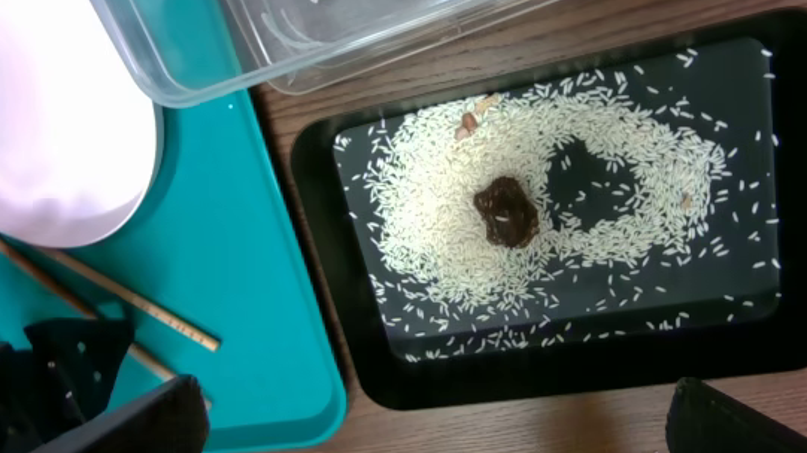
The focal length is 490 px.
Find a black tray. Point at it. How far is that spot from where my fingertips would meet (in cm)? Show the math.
Where the fingertips would meet: at (433, 403), depth ~ 9.5 cm
Black tray: at (782, 337), depth ~ 28.5 cm
Forward = object depth - fingertip depth = 28.5 - 9.5 = 19.0 cm
Right of the fingertips ~ 20.7 cm
Down from the fingertips ~ 3.2 cm
Total distance = sqrt(forward**2 + right**2 + down**2) = sqrt(19.0**2 + 20.7**2 + 3.2**2) = 28.3 cm
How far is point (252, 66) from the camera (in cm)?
28.4
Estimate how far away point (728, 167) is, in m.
0.267
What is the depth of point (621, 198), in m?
0.281
